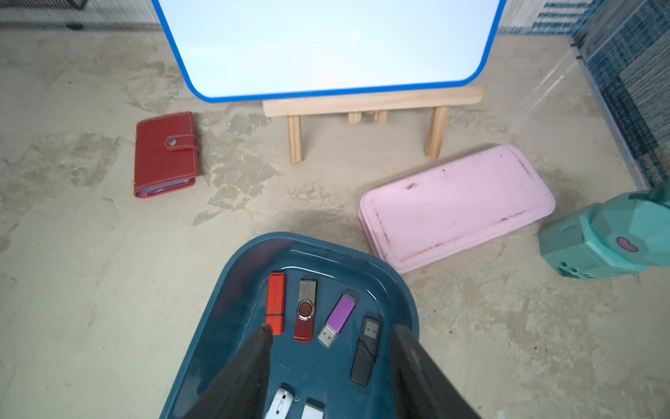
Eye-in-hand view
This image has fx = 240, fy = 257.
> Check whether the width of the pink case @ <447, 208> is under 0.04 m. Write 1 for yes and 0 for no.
0
